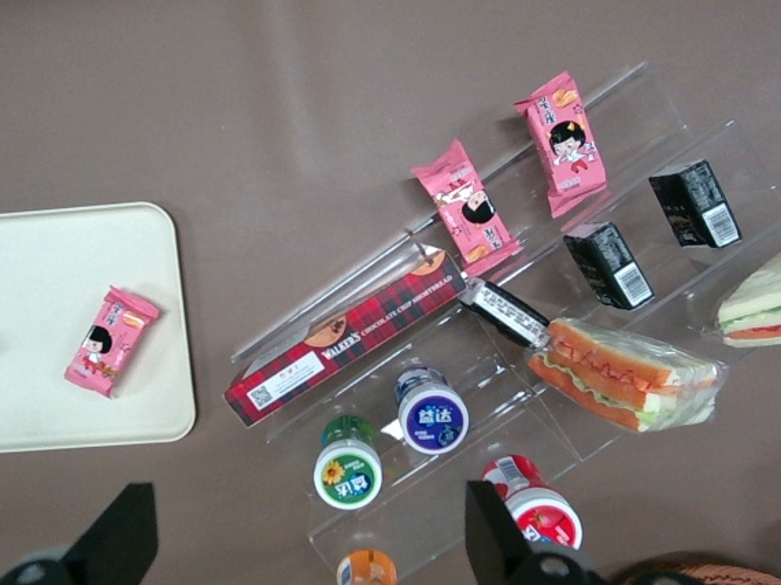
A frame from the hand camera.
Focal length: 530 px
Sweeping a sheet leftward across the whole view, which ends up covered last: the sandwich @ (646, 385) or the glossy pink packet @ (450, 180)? The glossy pink packet.
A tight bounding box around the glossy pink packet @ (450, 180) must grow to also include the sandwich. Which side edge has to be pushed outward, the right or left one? Right.
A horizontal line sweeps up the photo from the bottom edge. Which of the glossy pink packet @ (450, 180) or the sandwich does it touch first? The sandwich.
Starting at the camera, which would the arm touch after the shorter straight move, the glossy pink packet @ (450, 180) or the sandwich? The sandwich.
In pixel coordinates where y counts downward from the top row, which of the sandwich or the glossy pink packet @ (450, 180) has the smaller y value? The glossy pink packet.
